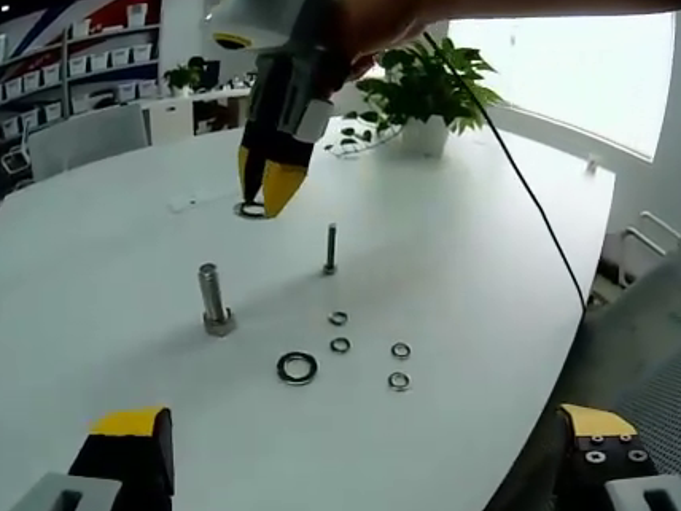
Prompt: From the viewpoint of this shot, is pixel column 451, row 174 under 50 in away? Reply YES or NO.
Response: YES

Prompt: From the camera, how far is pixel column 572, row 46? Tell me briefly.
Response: 61.7 in, roughly.

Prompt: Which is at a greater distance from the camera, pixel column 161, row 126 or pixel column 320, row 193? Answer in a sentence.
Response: Pixel column 161, row 126 is deeper.

